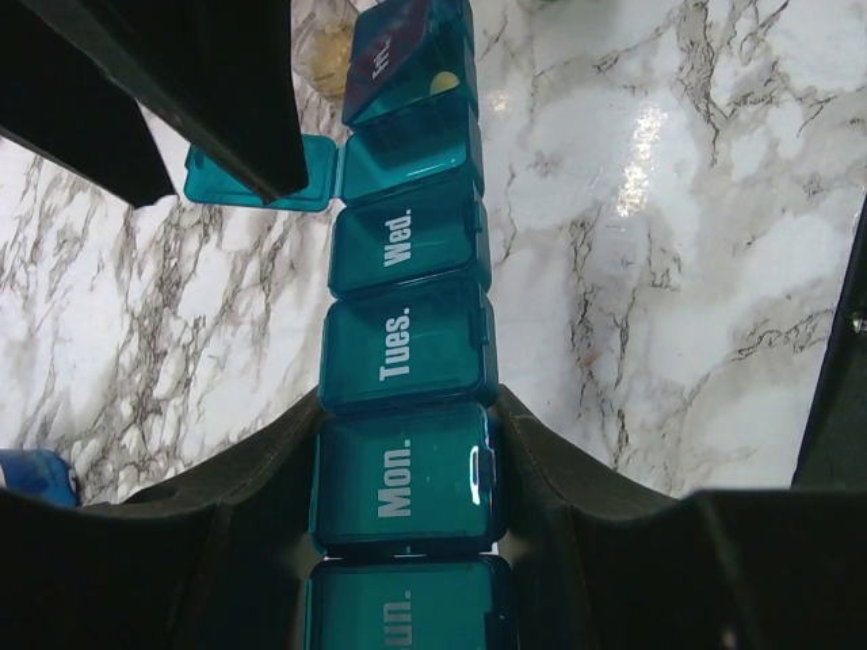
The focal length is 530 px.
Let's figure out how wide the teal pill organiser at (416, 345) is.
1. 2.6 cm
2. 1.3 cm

1.

